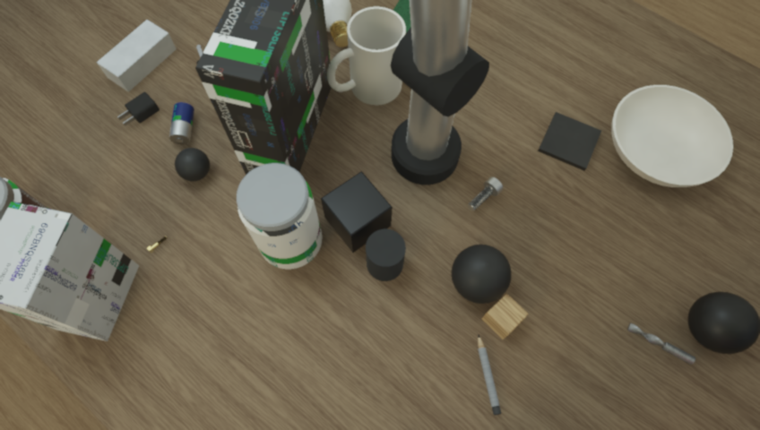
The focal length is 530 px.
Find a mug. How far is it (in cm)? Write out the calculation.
Position in the image: (369, 63)
Edges: (356, 96), (393, 11)
Apparent size = √((393 − 356)² + (96 − 11)²) = 93 px
Physical size ≈ 11.9 cm
Depth = focal length × physical size / apparent size = 530 × 11.9 / 93 = 67.8 cm
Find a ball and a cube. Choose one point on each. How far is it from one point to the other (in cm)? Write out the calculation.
Ball: at (481, 273), depth ≈ 56.4 cm
Cube: at (505, 316), depth ≈ 57.8 cm
Difference across the image ≈ 5.6 cm
Depth difference = 57.8 − 56.4 = 1.4 cm
Distance = √(difference across the image² + depth difference²) = √(5.6² + 1.4²) = 5.8 cm
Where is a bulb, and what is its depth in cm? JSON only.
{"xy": [338, 20], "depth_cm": 73.4}
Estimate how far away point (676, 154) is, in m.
0.695
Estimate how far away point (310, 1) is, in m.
0.561
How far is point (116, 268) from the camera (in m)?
0.583
